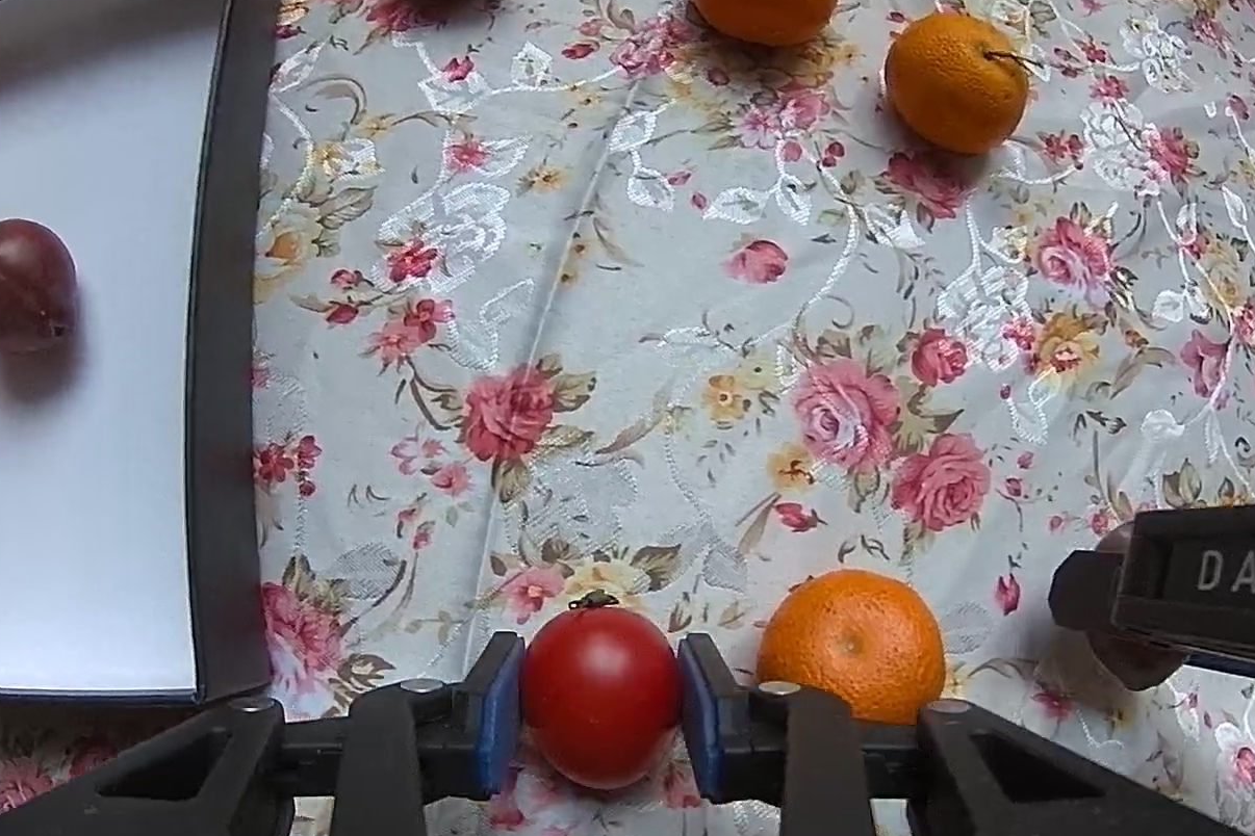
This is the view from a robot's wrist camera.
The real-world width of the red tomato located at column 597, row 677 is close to 3.1 centimeters.
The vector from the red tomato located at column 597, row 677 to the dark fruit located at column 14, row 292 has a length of 16.4 centimeters.
